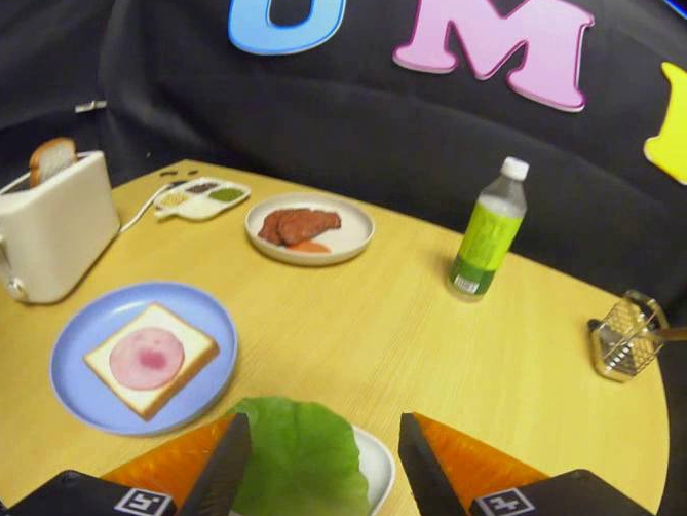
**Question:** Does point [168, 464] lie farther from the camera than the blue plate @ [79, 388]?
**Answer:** No.

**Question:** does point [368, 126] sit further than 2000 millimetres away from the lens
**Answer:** No.

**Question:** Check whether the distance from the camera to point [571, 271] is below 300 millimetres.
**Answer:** No.

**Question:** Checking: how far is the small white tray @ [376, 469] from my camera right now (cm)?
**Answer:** 21.1

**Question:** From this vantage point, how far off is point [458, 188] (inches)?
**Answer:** 24.5

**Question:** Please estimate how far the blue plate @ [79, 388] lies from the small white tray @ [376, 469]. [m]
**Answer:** 0.288

